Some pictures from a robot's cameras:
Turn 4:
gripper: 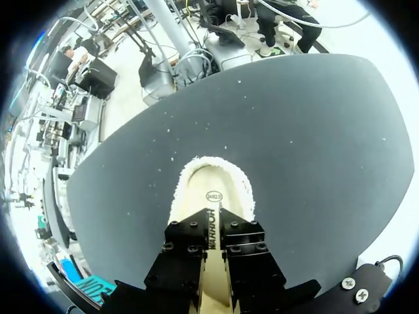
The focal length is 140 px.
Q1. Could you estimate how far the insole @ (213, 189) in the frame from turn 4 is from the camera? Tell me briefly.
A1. 13 centimetres, roughly.

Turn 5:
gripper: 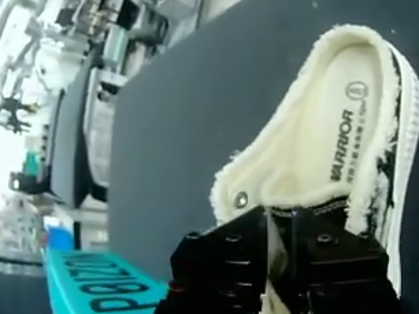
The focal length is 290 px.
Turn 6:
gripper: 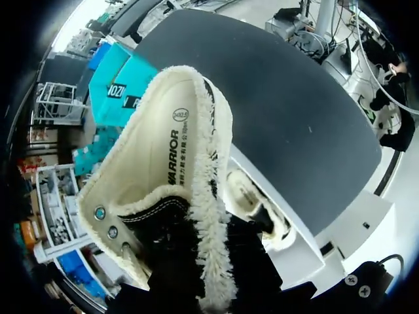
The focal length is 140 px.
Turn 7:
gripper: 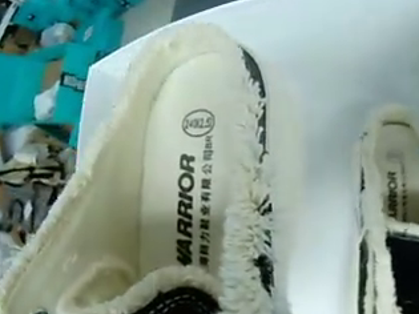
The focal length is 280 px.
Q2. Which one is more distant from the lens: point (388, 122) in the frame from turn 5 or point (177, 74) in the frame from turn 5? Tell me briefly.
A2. Point (177, 74) in the frame from turn 5 is further.

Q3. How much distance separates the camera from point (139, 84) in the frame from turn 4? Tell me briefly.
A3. The depth is 123 centimetres.

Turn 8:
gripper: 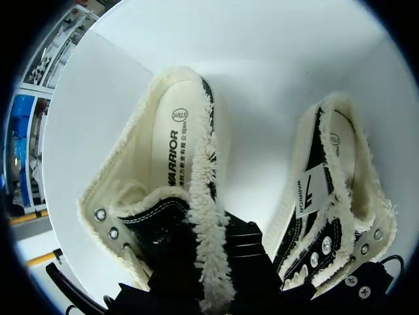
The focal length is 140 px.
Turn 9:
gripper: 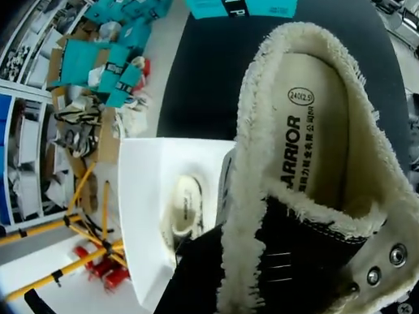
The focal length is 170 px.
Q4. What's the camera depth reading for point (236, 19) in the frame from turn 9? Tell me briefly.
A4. I'd say 36 centimetres.

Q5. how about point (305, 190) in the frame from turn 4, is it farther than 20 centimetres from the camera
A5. Nope

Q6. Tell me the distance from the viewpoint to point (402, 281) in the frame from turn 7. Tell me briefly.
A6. I'd estimate 14 centimetres.

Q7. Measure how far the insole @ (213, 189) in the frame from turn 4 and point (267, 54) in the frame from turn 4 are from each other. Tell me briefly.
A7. It's about 144 centimetres.

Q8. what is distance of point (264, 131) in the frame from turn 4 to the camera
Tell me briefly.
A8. Its depth is about 16 centimetres.

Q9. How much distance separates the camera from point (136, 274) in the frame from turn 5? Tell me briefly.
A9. About 44 centimetres.

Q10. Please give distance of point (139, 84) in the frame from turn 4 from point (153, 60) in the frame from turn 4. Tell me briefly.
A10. Around 55 centimetres.

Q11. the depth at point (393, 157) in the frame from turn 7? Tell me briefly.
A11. Roughly 21 centimetres.

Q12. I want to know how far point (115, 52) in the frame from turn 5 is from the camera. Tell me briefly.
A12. Roughly 288 centimetres from the viewpoint.

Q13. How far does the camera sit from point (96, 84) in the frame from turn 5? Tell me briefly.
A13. 120 centimetres or so.

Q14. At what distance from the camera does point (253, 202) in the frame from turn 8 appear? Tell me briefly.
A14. I'd estimate 14 centimetres.

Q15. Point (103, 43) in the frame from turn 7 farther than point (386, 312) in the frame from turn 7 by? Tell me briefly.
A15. Point (103, 43) in the frame from turn 7 sits 131 centimetres further back.

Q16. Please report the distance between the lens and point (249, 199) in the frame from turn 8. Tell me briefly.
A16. About 14 centimetres.

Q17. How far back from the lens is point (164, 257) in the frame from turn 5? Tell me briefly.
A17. Point (164, 257) in the frame from turn 5 sits about 41 centimetres away.

